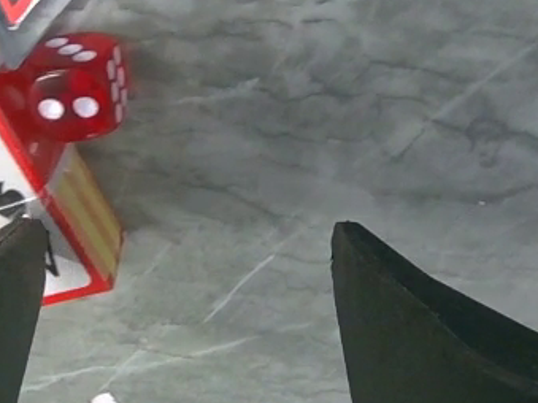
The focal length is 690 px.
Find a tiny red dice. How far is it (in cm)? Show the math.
Location: (73, 64)
Opposite edges: (70, 33), (81, 140)
Size in the image = sqrt((81 - 70)**2 + (140 - 33)**2) = 108 px
Real size ~ 2.3 cm
Distance from the camera = focal length * real size / size in the image = 690 * 2.3 / 108 = 14.7 cm
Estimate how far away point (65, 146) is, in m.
0.156
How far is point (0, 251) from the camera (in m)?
0.118
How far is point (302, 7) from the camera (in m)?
0.142
